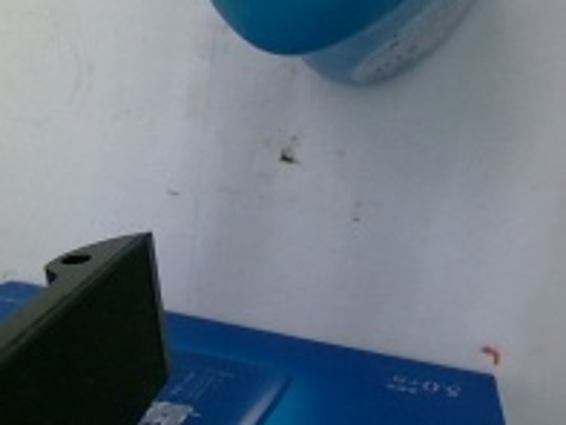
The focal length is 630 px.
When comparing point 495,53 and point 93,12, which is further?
point 93,12

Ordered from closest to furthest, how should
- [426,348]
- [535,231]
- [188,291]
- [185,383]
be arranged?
[185,383], [535,231], [426,348], [188,291]

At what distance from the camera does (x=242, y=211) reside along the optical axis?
12.09 inches

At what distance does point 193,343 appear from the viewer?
11.42 inches

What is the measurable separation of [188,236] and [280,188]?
0.051m

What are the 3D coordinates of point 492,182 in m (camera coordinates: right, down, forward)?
(0.097, -0.014, 0.278)

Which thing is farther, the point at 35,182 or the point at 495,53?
the point at 35,182

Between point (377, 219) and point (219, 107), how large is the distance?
0.090m

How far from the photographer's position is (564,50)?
26.3 centimetres

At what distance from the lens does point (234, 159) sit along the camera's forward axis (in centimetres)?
30.4

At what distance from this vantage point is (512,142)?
273 millimetres

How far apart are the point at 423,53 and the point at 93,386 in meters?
0.231

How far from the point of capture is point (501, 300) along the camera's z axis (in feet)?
0.933

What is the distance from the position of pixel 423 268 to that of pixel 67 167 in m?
0.177

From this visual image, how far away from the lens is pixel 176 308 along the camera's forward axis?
1.056ft

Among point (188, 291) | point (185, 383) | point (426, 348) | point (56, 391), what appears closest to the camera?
point (56, 391)

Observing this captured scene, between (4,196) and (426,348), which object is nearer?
(426,348)

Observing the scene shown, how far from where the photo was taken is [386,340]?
300 millimetres

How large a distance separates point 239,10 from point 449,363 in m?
0.214

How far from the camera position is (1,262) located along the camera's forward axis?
339 mm

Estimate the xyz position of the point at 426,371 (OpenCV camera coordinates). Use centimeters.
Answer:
(6.8, 7.5, 28.5)

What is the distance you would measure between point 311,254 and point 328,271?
12 mm

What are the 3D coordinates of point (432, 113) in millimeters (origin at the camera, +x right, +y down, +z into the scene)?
(68, -45, 280)
